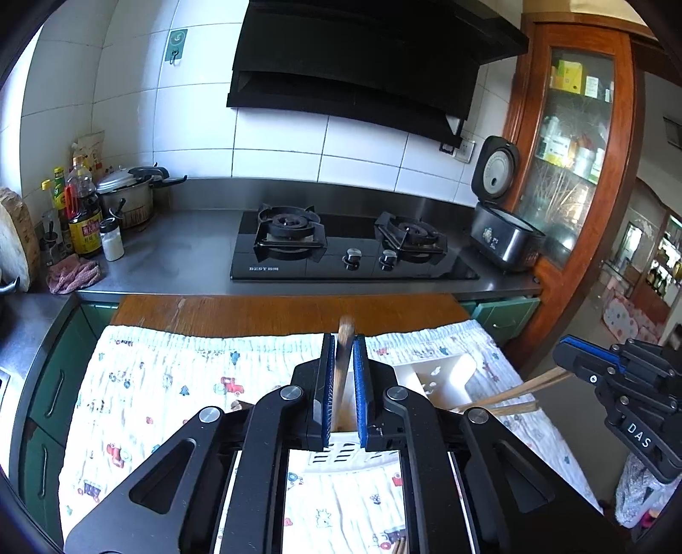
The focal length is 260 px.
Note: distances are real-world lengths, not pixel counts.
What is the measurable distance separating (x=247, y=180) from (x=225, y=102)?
31.0 centimetres

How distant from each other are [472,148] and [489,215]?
14.99 inches

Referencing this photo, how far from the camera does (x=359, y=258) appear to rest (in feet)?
2.342

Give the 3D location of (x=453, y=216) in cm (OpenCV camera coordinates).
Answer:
(52.6, -28.4, 117.2)

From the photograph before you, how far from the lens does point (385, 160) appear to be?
96.9 centimetres

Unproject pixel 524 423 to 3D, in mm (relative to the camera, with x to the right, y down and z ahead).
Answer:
(313, 258, 322)

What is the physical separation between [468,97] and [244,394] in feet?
3.853

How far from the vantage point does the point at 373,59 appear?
2.128 feet

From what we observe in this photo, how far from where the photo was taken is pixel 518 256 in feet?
2.695

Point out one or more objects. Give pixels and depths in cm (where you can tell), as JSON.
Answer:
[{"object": "wooden chopstick", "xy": [343, 374]}, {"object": "gas hob", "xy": [350, 244]}, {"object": "pot", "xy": [122, 194]}, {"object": "rice cooker", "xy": [503, 230], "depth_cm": 83.1}, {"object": "wooden table", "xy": [255, 309], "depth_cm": 47.8}, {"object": "cloth", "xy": [161, 383], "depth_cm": 29.2}]

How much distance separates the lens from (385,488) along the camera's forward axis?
236 mm

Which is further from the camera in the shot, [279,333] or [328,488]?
[279,333]

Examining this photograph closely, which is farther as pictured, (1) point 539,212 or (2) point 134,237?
(1) point 539,212

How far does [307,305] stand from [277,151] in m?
0.630

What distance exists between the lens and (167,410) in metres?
0.261

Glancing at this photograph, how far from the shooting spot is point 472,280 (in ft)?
2.548

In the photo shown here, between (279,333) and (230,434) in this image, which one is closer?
(230,434)

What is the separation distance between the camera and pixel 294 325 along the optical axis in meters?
0.463
